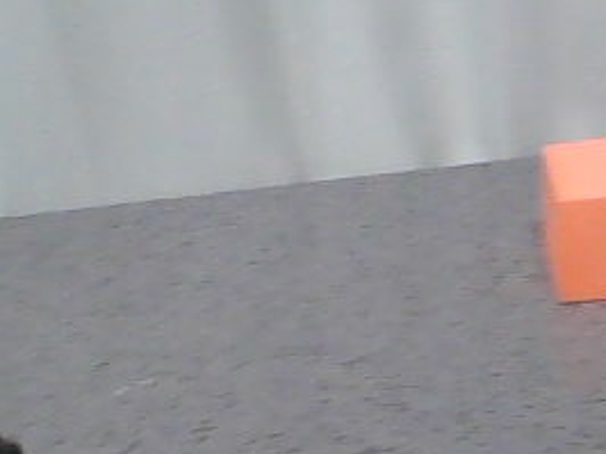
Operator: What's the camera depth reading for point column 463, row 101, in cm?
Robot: 67.3
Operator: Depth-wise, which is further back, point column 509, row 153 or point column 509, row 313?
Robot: point column 509, row 153
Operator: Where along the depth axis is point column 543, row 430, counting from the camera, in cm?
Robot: 47.2
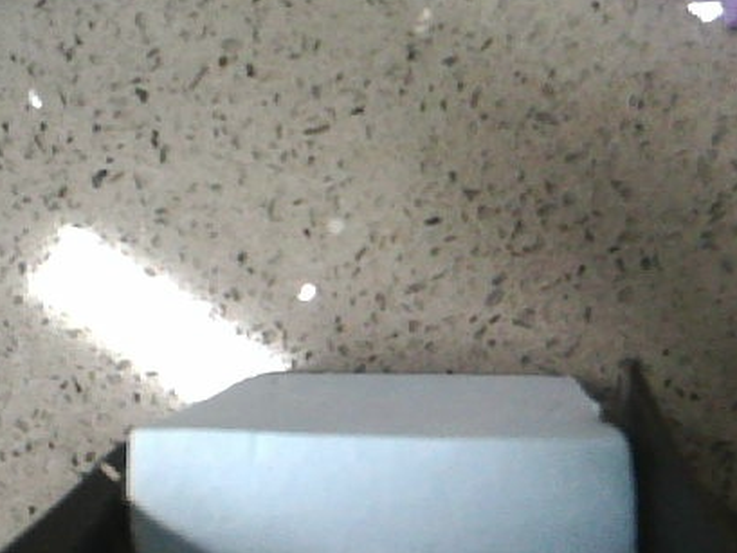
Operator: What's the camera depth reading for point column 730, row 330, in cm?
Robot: 15.7
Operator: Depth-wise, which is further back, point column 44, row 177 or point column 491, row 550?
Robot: point column 44, row 177
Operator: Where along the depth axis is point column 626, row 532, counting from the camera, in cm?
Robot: 8.9
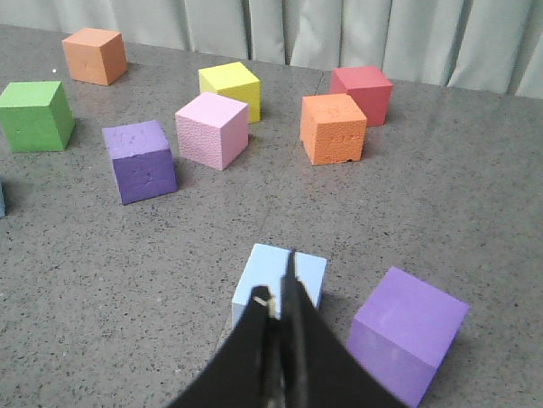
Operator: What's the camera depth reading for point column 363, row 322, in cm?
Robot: 30.2
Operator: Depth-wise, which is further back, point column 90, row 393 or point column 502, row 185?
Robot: point column 502, row 185
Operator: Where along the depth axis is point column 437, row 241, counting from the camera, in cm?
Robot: 44.5
